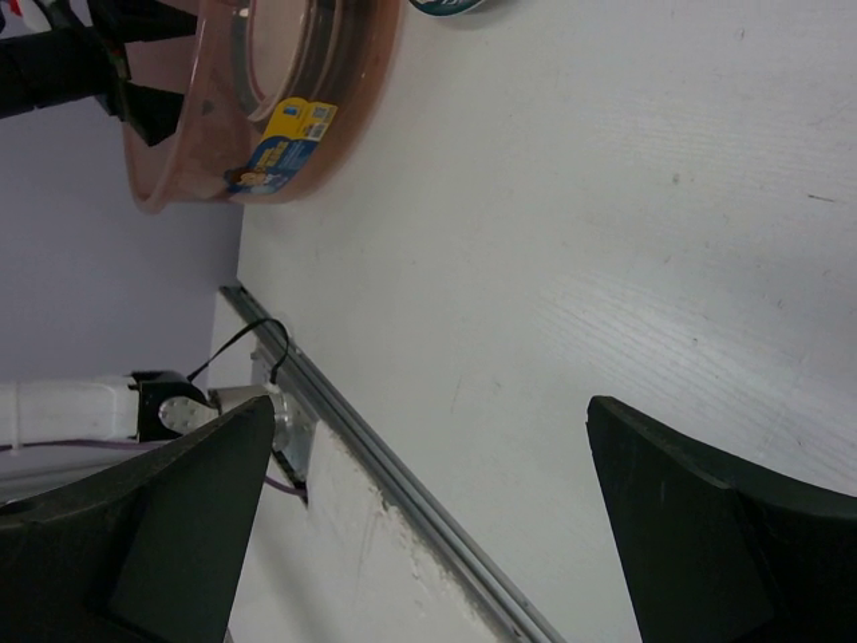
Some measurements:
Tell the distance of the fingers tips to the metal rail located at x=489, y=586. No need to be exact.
27 cm
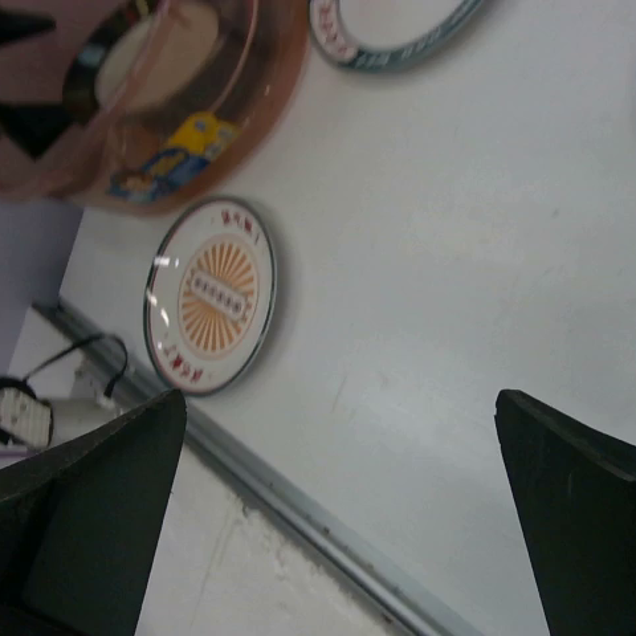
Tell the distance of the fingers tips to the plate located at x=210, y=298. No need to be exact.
40 cm
